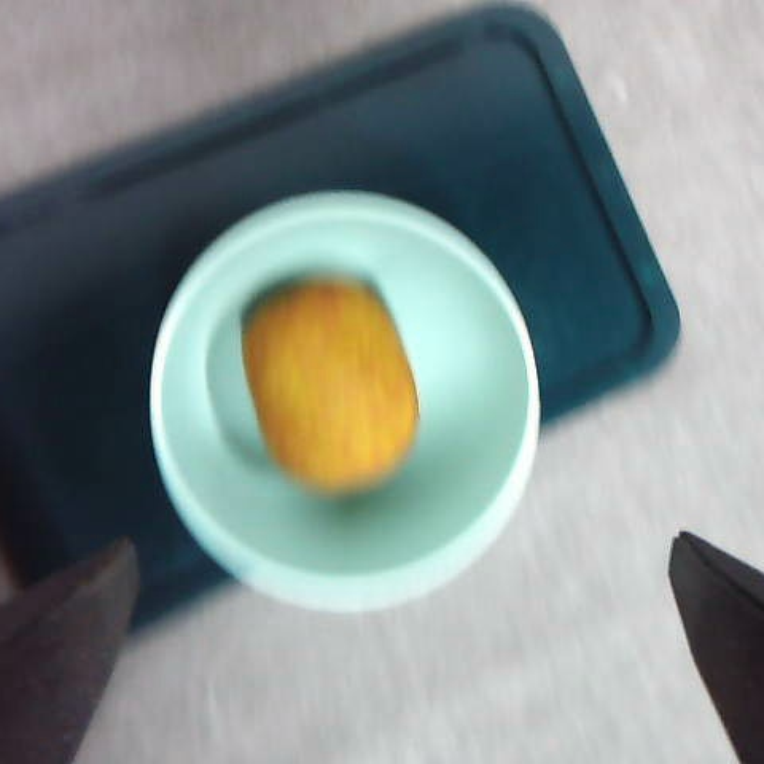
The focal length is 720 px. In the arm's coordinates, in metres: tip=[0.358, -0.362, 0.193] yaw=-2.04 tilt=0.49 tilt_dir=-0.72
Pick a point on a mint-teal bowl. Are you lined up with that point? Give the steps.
Mint-teal bowl: pixel (365, 564)
Going straight down, the gripper lands at: (357, 507)
Error right in the picture ≈ 0.001 m
Error up in the picture ≈ -0.017 m
Picture right, in the arm's axes = (cos(yaw), sin(yaw)) = (cos(-2.04), sin(-2.04)) = (-0.452, -0.892)
Picture up, in the arm's axes = (-sin(yaw), cos(yaw)) = (0.892, -0.452)
Move = error right × picture right + error up × picture up = 0.001 × (-0.452, -0.892) + (-0.017) × (0.892, -0.452) = (-0.016, 0.007) m
Target = tip + move = (0.358, -0.362) + (-0.016, 0.007) = (0.342, -0.355) m
Distance to move = √((-0.016)² + 0.007²) = 0.017 m
Lined up (within 0.02 m)? 0.017 < 0.02, so yes
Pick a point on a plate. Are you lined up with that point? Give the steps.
Plate: pixel (522, 191)
Going straight down, the gripper lands at: (357, 507)
Error right in the picture ≈ 0.069 m
Error up in the picture ≈ 0.127 m
Picture right, in the arm's axes = (cos(yaw), sin(yaw)) = (cos(-2.04), sin(-2.04)) = (-0.452, -0.892)
Picture up, in the arm's axes = (-sin(yaw), cos(yaw)) = (0.892, -0.452)
Move = error right × picture right + error up × picture up = 0.069 × (-0.452, -0.892) + 0.127 × (0.892, -0.452) = (0.082, -0.119) m
Target = tip + move = (0.358, -0.362) + (0.082, -0.119) = (0.440, -0.481) m
Distance to move = √(0.082² + (-0.119)²) = 0.145 m
Lined up (within 0.02 m)? 0.145 ≥ 0.02, so no
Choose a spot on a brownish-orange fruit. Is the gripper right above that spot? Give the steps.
Brownish-orange fruit: pixel (328, 382)
Going straight down, the gripper lands at: (357, 507)
Error right in the picture ≈ -0.011 m
Error up in the picture ≈ 0.042 m
Picture right, in the arm's axes = (cos(yaw), sin(yaw)) = (cos(-2.04), sin(-2.04)) = (-0.452, -0.892)
Picture up, in the arm's axes = (-sin(yaw), cos(yaw)) = (0.892, -0.452)
Move = error right × picture right + error up × picture up = -0.011 × (-0.452, -0.892) + 0.042 × (0.892, -0.452) = (0.042, -0.009) m
Target = tip + move = (0.358, -0.362) + (0.042, -0.009) = (0.400, -0.371) m
Distance to move = √(0.042² + (-0.009)²) = 0.043 m
Lined up (within 0.02 m)? 0.043 ≥ 0.02, so no
